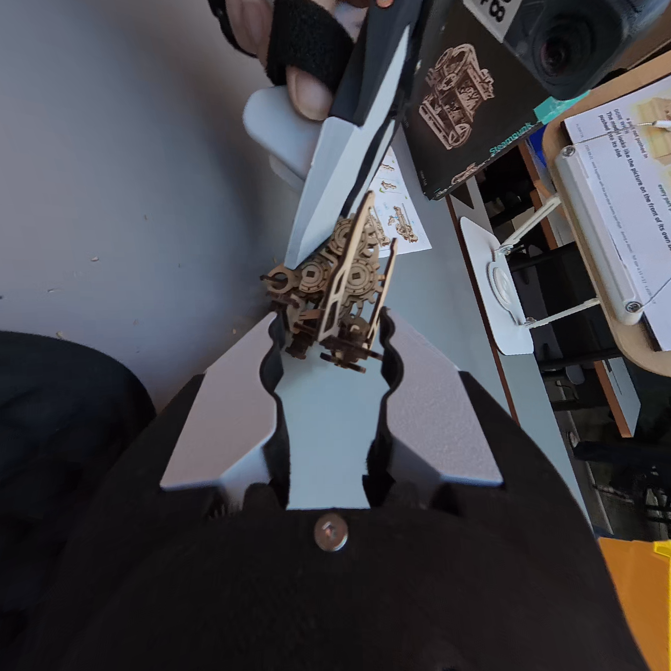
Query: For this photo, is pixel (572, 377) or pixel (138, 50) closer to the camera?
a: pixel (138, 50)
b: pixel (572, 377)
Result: a
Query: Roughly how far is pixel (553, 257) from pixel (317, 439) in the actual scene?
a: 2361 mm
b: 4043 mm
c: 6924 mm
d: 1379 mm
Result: d
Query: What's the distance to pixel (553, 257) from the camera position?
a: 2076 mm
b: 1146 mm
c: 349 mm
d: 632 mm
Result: b
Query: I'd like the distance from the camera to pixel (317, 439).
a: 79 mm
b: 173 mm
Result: b
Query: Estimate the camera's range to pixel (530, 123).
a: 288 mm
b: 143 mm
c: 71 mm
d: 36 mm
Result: a
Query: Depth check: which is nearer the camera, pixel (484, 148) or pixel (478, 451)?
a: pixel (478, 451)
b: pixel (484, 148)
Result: a
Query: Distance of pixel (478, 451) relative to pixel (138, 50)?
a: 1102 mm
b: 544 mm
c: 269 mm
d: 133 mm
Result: c
